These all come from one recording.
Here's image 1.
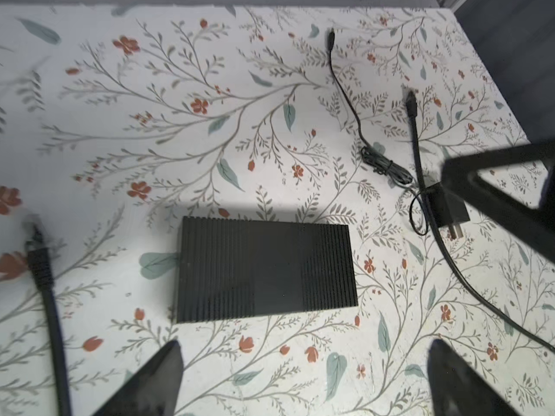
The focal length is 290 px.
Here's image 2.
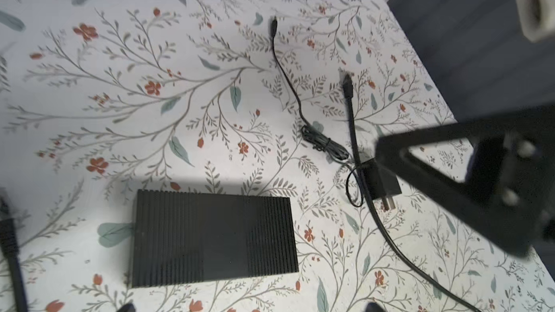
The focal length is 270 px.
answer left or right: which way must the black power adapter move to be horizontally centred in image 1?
left

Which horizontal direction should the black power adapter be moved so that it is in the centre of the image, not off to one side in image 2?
left

